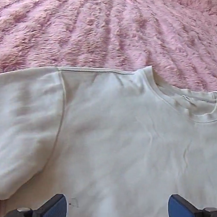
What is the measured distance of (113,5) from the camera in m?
0.849

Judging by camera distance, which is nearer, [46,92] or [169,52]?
[46,92]

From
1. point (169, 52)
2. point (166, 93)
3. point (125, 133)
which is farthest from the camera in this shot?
point (169, 52)

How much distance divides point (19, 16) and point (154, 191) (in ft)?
1.636

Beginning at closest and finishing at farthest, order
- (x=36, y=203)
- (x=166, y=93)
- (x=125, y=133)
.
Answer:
(x=36, y=203) < (x=125, y=133) < (x=166, y=93)

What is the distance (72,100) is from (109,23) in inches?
15.53

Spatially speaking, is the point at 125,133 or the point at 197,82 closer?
the point at 125,133

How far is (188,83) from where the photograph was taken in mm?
521

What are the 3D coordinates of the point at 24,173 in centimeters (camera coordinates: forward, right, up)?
(23.9, -8.9, -6.7)

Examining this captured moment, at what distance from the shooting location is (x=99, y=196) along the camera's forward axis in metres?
0.245

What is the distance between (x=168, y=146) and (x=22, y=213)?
27.5 cm

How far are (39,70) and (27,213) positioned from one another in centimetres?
31.3

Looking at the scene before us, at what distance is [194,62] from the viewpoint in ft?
2.063

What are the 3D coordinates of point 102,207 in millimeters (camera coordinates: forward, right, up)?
(237, -7, -102)

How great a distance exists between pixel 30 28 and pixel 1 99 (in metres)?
0.251

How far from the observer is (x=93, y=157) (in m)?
0.286

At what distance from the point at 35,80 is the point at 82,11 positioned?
40.4 centimetres

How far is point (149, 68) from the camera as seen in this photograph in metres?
0.461

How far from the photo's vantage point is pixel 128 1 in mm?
1005

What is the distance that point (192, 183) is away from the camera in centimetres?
29.9

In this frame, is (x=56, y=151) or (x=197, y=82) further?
(x=197, y=82)

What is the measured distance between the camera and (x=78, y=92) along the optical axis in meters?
0.372

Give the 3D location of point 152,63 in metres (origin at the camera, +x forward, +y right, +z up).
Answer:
(0.533, 0.097, 0.101)
